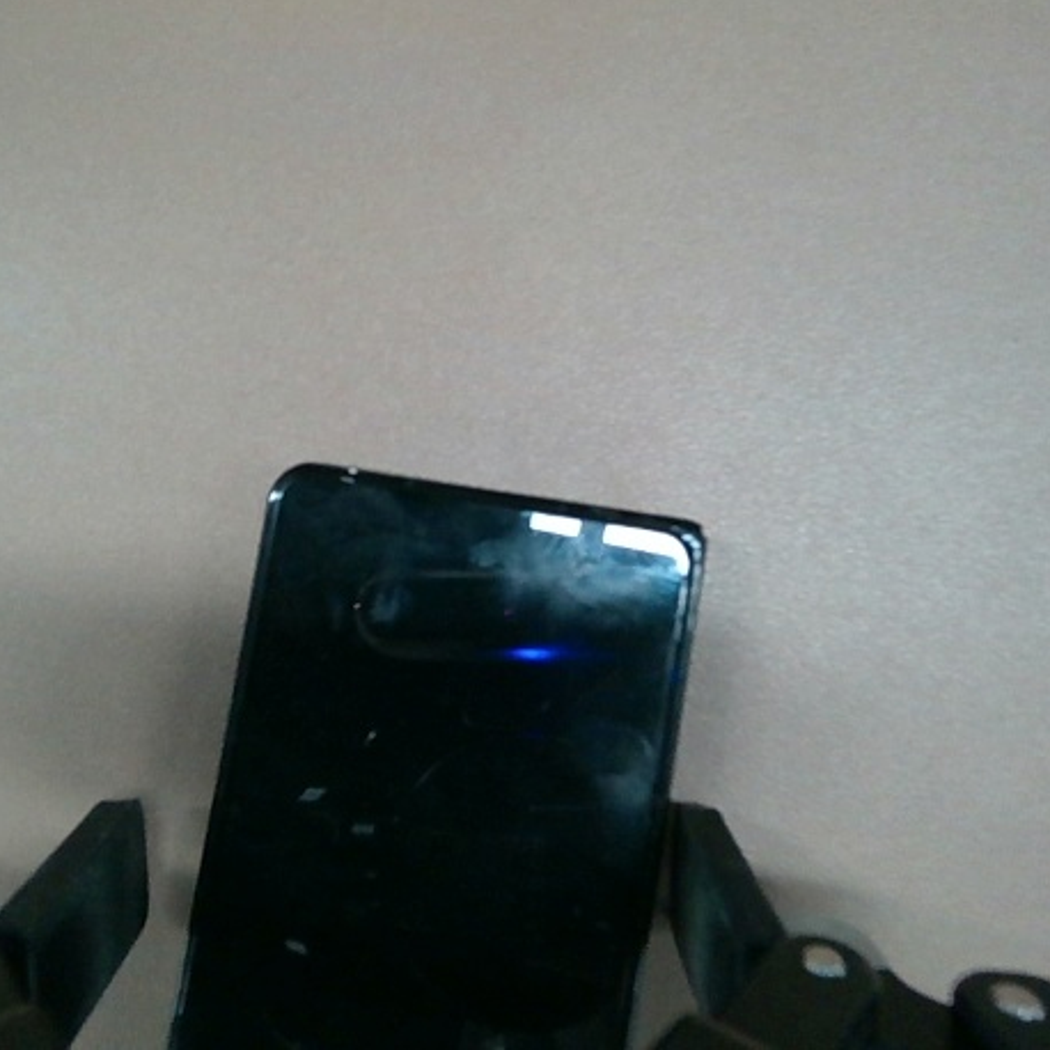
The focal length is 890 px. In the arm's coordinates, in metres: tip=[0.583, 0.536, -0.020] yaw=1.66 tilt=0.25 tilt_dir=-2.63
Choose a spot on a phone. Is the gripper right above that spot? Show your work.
Phone: pixel (439, 815)
Going straight down, the gripper lands at: (415, 826)
Offset right in the picture ≈ 0.009 m
Offset up in the picture ≈ 0.009 m
Picture right, in the arm's axes = (cos(yaw), sin(yaw)) = (cos(1.66), sin(1.66)) = (-0.089, 0.996)
Picture up, in the arm's axes = (-sin(yaw), cos(yaw)) = (-0.996, -0.089)
Move = offset right * picture right + offset up * picture up = 0.009 * (-0.089, 0.996) + 0.009 * (-0.996, -0.089) = (-0.010, 0.008) m
Goal = tip + move = (0.583, 0.536) + (-0.010, 0.008) = (0.573, 0.544) m
Distance to move = sqrt((-0.010)^2 + 0.008^2) = 0.013 m
Lined up (within 0.02 m)? 0.013 < 0.02, so yes
